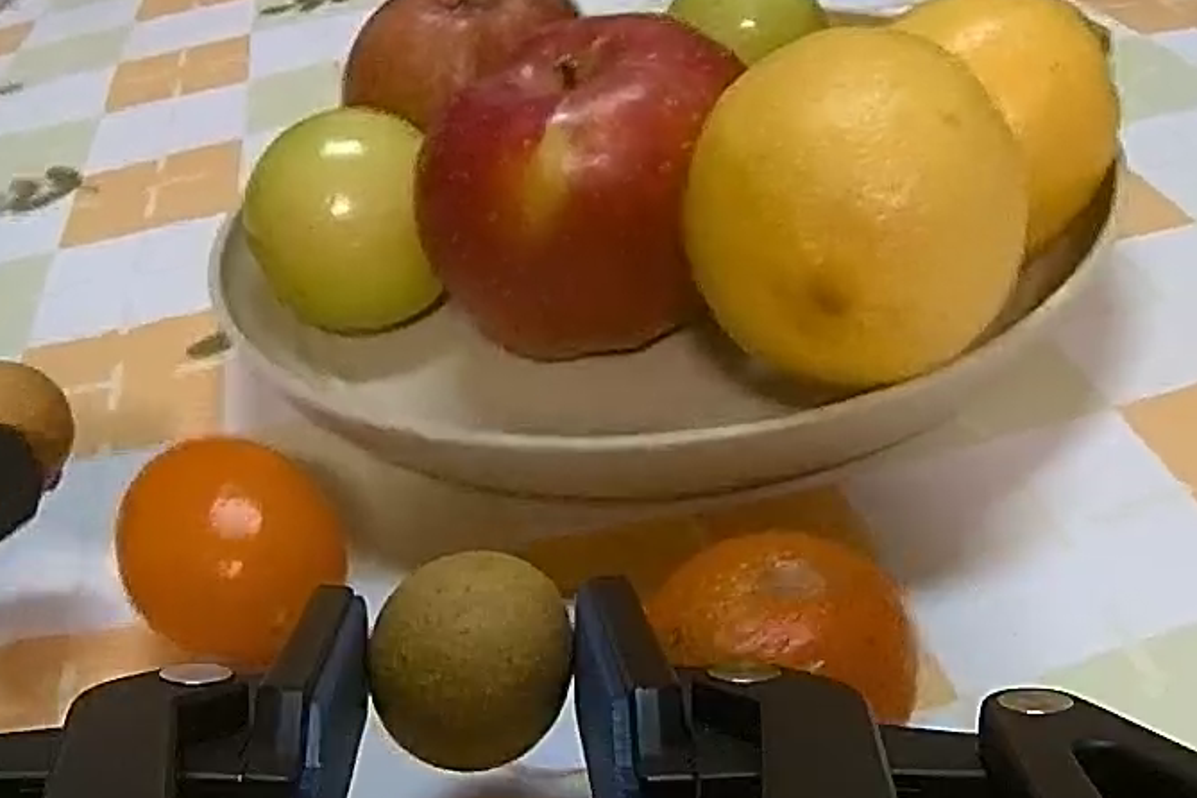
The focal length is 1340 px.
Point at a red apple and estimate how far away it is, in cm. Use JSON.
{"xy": [546, 185], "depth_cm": 22.9}
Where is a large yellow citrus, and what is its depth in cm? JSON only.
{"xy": [854, 208], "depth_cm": 18.5}
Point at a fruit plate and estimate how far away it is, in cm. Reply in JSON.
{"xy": [616, 451], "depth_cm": 20.2}
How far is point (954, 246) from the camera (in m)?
0.18
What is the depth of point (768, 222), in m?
0.19
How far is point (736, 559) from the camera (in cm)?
17.2
